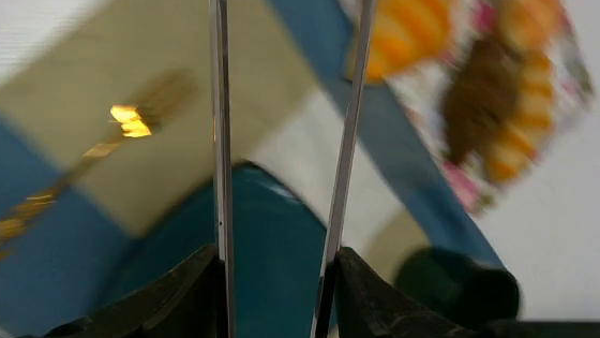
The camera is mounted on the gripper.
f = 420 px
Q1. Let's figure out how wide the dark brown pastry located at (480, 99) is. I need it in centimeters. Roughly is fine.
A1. 6 cm

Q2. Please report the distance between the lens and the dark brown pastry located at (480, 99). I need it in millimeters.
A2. 377 mm

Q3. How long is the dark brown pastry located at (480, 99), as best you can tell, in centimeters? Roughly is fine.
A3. 11 cm

